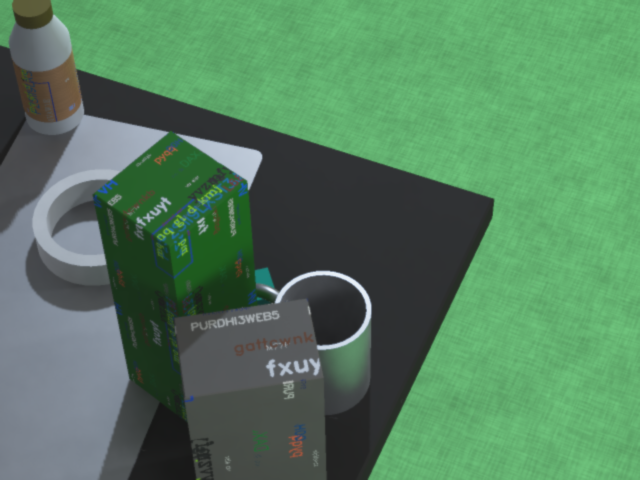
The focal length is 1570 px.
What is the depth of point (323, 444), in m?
1.006
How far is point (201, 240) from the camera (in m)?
0.979
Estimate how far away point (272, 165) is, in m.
1.273
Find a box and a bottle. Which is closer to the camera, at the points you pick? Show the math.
Box: pixel (173, 254), depth ≈ 96.0 cm
Bottle: pixel (45, 68), depth ≈ 123.7 cm
Depths: 96.0 < 123.7
Closer to the camera: box
